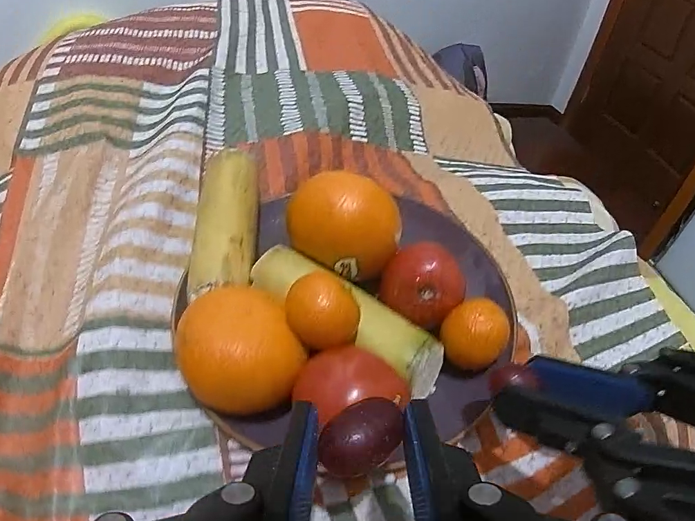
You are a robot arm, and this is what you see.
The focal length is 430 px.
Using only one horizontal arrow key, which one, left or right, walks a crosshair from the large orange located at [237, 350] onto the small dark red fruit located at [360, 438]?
Right
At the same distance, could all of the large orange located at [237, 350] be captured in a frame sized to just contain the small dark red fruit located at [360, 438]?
No
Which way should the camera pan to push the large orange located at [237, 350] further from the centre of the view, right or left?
Right
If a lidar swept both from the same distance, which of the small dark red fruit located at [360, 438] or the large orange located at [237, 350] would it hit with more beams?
The large orange
